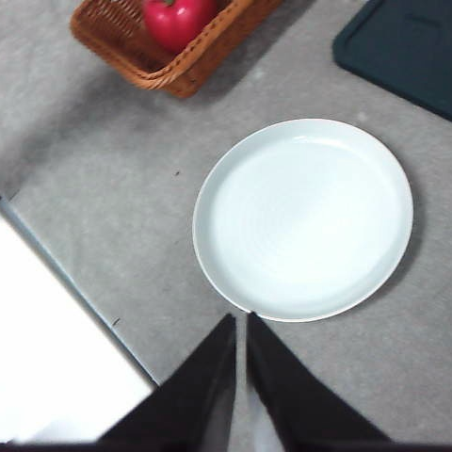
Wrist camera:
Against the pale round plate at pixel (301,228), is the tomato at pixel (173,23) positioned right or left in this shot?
left
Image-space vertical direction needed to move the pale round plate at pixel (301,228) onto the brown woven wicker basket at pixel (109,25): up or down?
up
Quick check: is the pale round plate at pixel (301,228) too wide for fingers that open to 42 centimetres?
no
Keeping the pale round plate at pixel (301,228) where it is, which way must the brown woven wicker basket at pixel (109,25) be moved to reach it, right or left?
right
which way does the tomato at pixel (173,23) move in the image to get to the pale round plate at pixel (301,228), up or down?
down
